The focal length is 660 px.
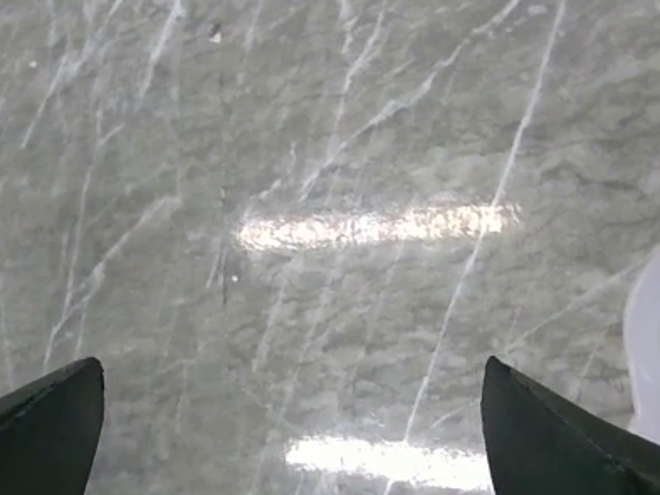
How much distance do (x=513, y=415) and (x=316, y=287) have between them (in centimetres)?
27.6

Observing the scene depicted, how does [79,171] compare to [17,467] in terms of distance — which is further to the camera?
[79,171]

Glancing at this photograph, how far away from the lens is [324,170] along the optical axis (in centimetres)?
39.9

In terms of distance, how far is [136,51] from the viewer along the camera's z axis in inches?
18.58

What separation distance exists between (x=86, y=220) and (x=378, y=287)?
238 mm

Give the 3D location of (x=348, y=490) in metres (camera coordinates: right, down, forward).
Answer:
(0.011, 0.143, 0.380)

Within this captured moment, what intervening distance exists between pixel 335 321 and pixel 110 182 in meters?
0.205

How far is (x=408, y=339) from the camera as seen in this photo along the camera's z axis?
1.211 feet

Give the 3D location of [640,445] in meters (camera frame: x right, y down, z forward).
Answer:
(0.045, 0.029, 0.095)

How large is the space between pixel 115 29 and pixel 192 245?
17.3 cm

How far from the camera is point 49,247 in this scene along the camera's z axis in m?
0.503

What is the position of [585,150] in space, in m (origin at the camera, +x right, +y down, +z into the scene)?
(0.126, -0.048, 0.334)

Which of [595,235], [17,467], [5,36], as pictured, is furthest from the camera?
[5,36]

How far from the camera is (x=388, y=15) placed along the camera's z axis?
0.386 m

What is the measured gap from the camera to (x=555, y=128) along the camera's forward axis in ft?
1.120

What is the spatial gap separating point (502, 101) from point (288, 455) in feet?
0.786

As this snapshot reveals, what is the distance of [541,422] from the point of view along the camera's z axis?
4.27 inches

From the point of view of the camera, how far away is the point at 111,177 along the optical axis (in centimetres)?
47.7

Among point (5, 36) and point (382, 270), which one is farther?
point (5, 36)

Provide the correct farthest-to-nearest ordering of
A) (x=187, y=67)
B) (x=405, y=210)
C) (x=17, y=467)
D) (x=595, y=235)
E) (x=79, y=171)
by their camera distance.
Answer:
(x=79, y=171) > (x=187, y=67) > (x=405, y=210) > (x=595, y=235) > (x=17, y=467)

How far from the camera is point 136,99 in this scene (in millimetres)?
470

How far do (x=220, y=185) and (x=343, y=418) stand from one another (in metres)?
0.169

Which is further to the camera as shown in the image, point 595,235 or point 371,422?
point 371,422
